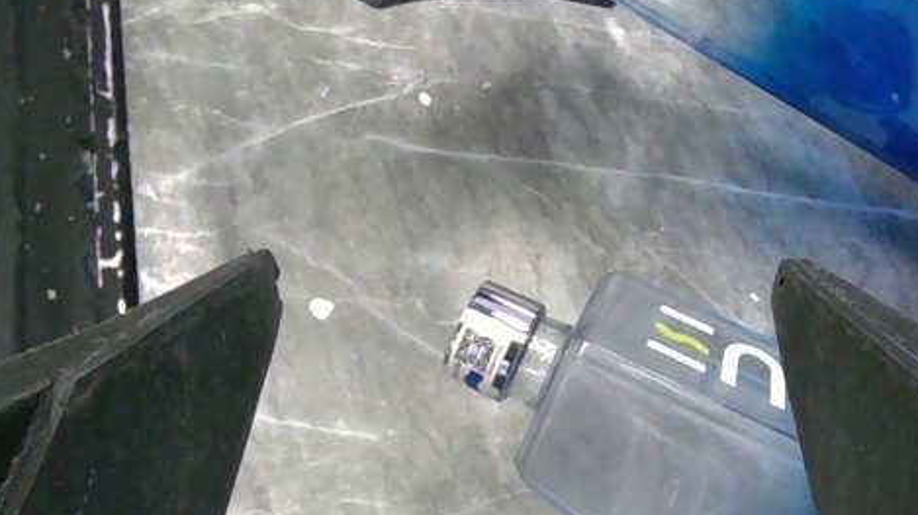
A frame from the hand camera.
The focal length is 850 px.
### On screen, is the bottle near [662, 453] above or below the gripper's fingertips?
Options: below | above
below

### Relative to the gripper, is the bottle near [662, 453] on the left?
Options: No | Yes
No

